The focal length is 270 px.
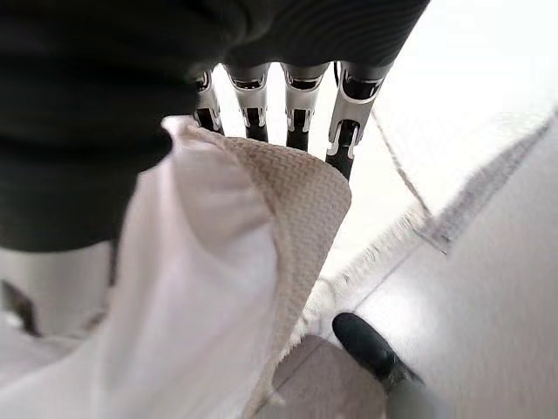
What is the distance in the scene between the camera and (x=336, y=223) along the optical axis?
0.394 ft

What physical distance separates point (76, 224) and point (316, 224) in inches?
3.14

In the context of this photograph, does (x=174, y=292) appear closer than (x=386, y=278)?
Yes

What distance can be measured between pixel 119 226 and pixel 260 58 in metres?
0.062

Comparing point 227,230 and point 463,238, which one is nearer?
point 227,230

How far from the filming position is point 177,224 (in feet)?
0.361

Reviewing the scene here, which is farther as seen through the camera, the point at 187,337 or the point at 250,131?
the point at 250,131

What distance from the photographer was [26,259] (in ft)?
0.223

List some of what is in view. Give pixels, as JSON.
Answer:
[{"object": "sheet", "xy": [219, 263]}]

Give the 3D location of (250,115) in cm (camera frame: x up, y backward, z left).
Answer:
(6.1, -15.7, 0.9)

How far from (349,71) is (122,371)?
0.432 ft

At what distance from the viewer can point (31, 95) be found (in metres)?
0.043

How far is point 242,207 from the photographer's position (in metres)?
0.107

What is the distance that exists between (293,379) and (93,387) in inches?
21.13

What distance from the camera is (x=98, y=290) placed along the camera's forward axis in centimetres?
8.2

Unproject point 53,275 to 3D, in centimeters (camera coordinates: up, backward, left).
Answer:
(-1.3, -6.9, 5.3)

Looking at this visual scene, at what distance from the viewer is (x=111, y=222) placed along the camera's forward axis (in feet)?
0.222

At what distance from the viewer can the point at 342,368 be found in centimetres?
55.2
